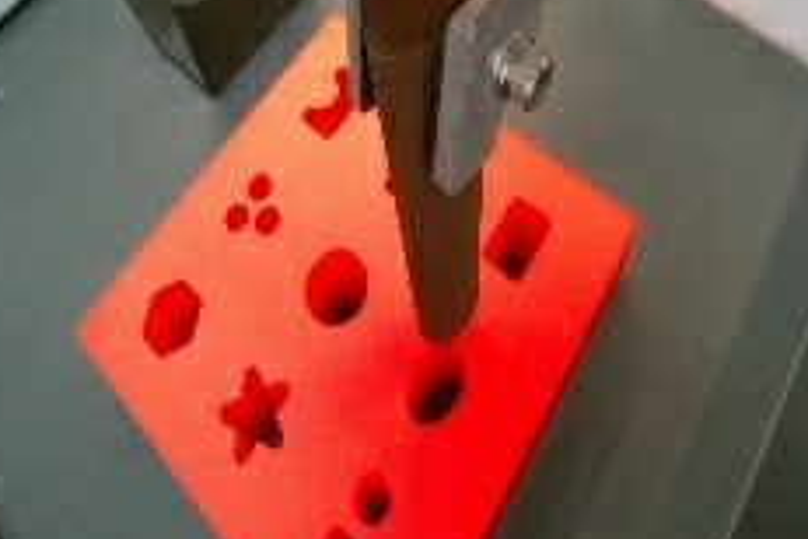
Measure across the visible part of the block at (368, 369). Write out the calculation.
Physical span ~ 22.6 cm
Edges: (160, 230), (515, 467)
Span in the image = sqrt((515 - 160)**2 + (467 - 230)**2) = 427 px
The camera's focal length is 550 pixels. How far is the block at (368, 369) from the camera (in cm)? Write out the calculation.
Depth = focal length * physical span / span in the image = 550 * 22.6 / 427 = 29.1 cm
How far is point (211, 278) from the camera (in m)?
0.315
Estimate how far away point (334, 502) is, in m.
0.258
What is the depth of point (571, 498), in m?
0.290
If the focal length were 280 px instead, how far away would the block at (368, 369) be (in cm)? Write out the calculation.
Depth = focal length * physical span / span in the image = 280 * 22.6 / 427 = 14.8 cm
